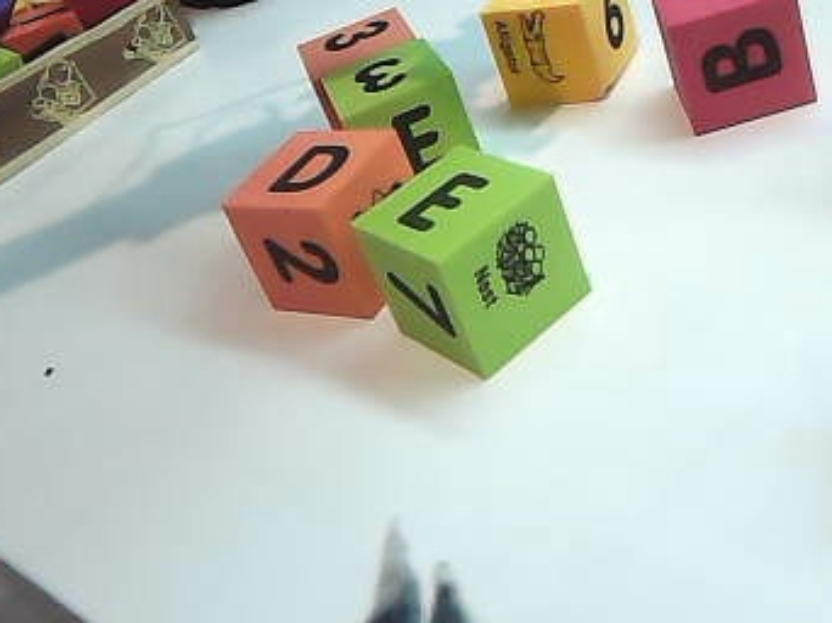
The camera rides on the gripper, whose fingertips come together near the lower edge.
Input: fingertips to the green block seen at x=470, y=247, forward component along the approach axis only?
[a] 5.1 centimeters
[b] 21.7 centimeters
[c] 44.9 centimeters
[d] 10.5 centimeters
Output: b
